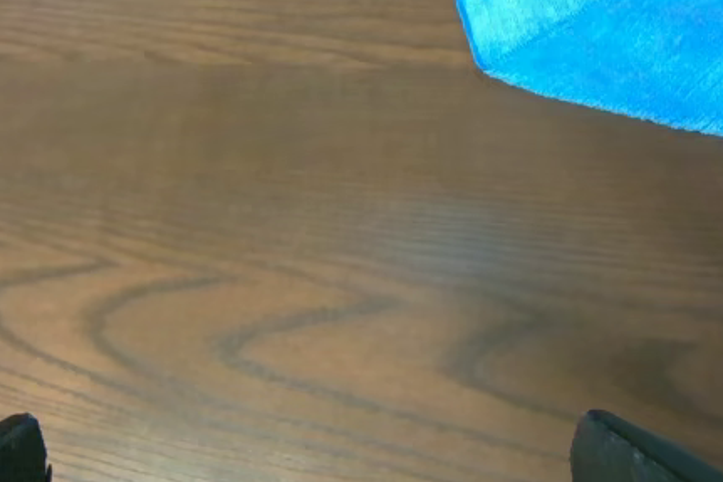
Using the gripper's own axes, the move from the fingertips to the cloth at (x=686, y=41) is 238 mm right, 53 mm up and 290 mm forward.
